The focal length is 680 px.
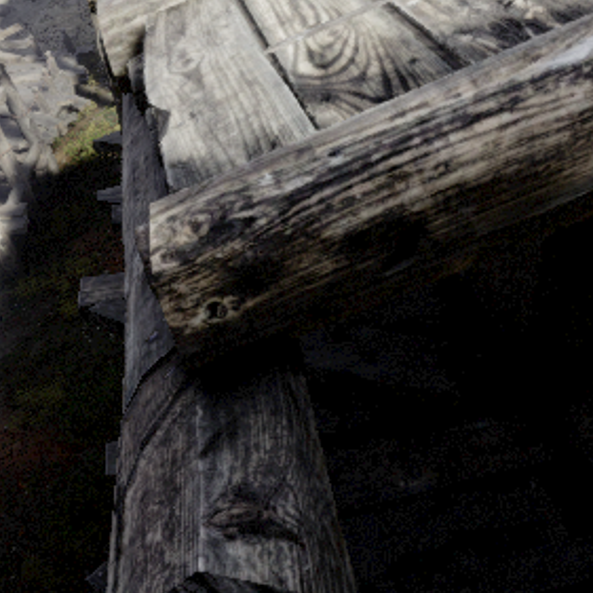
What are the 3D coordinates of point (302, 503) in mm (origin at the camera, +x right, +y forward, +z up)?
(10, 1276, -401)

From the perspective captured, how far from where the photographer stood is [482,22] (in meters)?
2.01

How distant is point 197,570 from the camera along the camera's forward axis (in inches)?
45.6

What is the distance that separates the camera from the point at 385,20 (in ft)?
7.46

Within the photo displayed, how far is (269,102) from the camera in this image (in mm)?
1968

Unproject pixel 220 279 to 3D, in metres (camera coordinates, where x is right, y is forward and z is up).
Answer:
(-0.16, 1.41, 0.03)

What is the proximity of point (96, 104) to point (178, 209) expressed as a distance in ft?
70.4

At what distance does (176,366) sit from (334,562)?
0.65 metres

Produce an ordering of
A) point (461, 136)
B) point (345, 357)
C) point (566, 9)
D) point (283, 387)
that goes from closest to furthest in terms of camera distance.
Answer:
point (461, 136) < point (283, 387) < point (566, 9) < point (345, 357)

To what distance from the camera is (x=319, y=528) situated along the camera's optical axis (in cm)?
128

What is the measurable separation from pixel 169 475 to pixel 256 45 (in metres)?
1.70

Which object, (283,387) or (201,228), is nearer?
(201,228)

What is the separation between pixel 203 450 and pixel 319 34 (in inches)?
62.1

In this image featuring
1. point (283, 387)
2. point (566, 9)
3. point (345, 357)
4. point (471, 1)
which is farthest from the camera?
point (345, 357)

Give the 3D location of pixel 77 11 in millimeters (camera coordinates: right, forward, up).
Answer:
(-9031, 28206, 11547)

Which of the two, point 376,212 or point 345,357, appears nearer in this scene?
point 376,212

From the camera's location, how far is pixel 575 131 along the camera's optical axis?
1407mm

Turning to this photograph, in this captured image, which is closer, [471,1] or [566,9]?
[566,9]

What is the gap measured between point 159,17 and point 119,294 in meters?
3.34

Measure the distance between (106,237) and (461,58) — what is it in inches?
536

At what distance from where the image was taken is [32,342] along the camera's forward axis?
40.9 feet

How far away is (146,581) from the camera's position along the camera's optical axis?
1235 mm

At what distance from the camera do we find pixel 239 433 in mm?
1432
